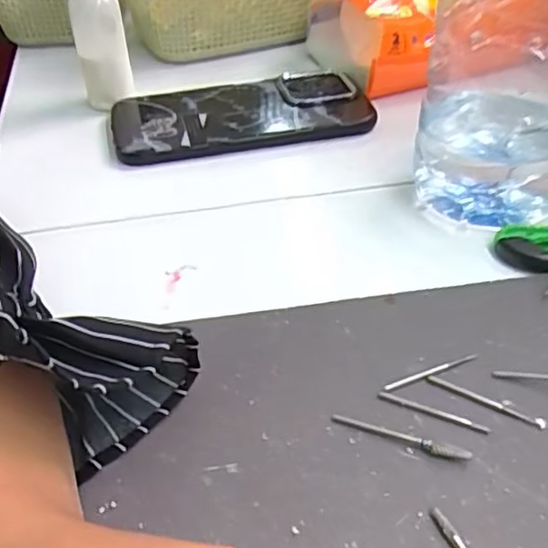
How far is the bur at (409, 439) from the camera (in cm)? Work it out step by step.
Edge pixels: (330, 419), (471, 458)
Real span ≈ 5.4 cm
Span in the image = √((471 − 330)² + (458 − 419)²) = 146 px
Focal length ≈ 630 px
Distance from the camera = focal length × real span / span in the image = 630 × 5.4 / 146 = 23.3 cm
